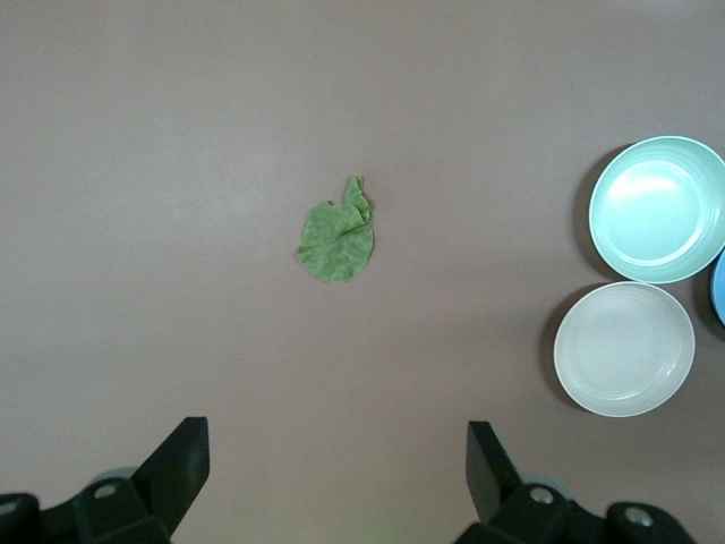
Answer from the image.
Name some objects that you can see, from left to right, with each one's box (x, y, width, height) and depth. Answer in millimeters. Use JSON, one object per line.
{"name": "green leaf", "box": [297, 177, 77, 106], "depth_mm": 623}
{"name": "white plate", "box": [554, 281, 142, 136], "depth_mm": 633}
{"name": "mint green plate", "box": [589, 136, 136, 147], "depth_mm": 608}

